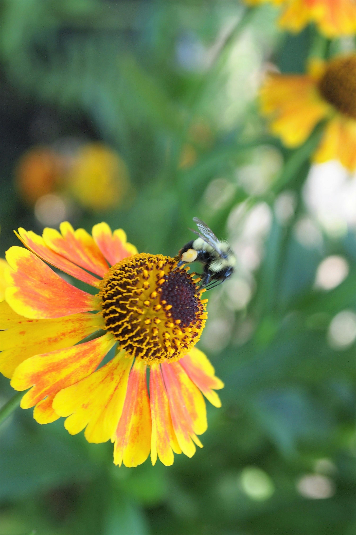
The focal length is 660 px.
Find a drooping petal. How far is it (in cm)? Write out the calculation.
Pixel: (134, 421)
Endpoints: (128, 465), (140, 360)
Span in pixels = √((140 - 128)² + (465 - 360)²) = 106 px
True span ≈ 1.7 cm
Distance from the camera = focal length × true span / span in pixels = 660 × 1.7 / 106 = 10.6 cm
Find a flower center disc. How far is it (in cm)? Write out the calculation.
Pixel: (152, 307)
Endpoints: (117, 263), (187, 351)
Span in pixels = √((187 - 117)² + (351 - 263)²) = 112 px
True span ≈ 1.9 cm
Distance from the camera = focal length × true span / span in pixels = 660 × 1.9 / 112 = 11.2 cm
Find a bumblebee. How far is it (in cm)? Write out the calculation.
Pixel: (208, 256)
Endpoints: (192, 218), (223, 281)
Span in pixels = √((223 - 192)² + (281 - 218)²) = 70 px
True span ≈ 1.3 cm
Distance from the camera = focal length × true span / span in pixels = 660 × 1.3 / 70 = 12.3 cm
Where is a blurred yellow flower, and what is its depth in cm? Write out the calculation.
Pixel: (97, 177)
Endpoints: (91, 143), (104, 209)
Span in pixels = √((104 - 91)² + (209 - 143)²) = 67 px
True span ≈ 3.0 cm
Distance from the camera = focal length × true span / span in pixels = 660 × 3.0 / 67 = 29.6 cm
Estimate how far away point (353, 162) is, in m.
0.17
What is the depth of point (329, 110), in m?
0.17
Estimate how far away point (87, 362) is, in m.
0.11
